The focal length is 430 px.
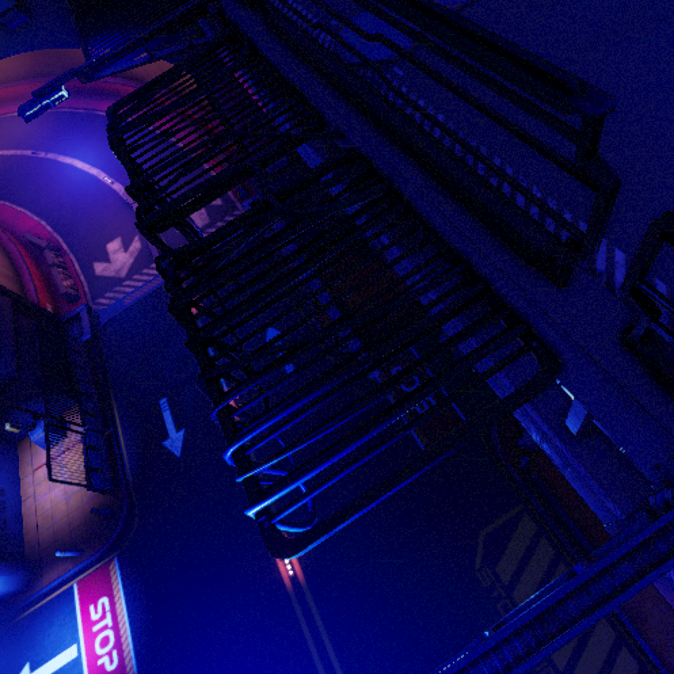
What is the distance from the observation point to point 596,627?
11.9 metres

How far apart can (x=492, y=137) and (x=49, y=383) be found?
2012cm

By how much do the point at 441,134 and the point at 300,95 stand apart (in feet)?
6.50

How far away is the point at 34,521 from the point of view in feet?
61.8

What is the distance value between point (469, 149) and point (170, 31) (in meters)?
6.48

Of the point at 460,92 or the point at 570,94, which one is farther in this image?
the point at 460,92

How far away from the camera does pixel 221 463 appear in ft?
57.4

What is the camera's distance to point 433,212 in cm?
320

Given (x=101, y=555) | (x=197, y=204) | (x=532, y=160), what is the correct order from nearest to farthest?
(x=532, y=160) < (x=197, y=204) < (x=101, y=555)

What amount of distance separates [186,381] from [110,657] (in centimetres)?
971

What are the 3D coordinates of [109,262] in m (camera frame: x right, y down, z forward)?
(-12.87, -4.33, 25.00)

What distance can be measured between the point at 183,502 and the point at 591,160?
18.4 meters

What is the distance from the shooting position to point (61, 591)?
1735 centimetres

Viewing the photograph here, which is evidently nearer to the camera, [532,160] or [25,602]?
[532,160]

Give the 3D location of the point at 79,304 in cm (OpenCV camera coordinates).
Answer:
(-1384, -186, 2399)

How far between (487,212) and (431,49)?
1.05m

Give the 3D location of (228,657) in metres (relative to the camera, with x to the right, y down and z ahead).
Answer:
(-3.38, 10.03, 14.59)

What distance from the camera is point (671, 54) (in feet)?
10.4

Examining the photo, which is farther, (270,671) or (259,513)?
(270,671)

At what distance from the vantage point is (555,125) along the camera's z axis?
68.8 inches

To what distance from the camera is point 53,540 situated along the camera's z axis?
59.6 feet

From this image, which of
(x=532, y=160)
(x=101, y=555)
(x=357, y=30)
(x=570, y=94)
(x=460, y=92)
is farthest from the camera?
(x=101, y=555)

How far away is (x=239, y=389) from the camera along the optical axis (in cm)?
333
